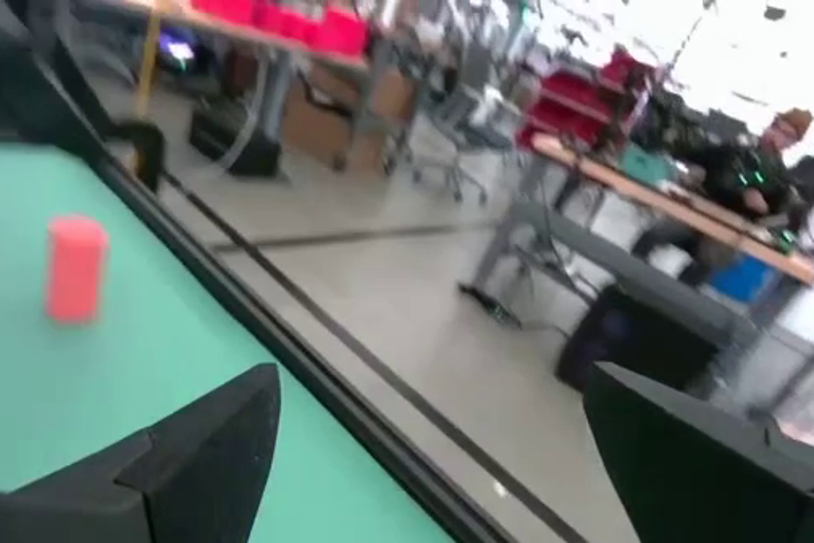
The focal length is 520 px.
Measured end to end, the pink upright block is approximately 6.7 cm.
The estimated depth of the pink upright block from the camera is 30.8 cm.
